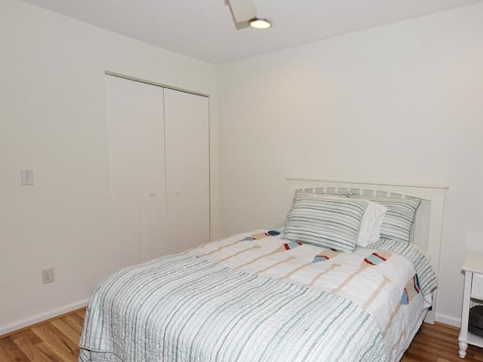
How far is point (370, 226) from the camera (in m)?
2.348
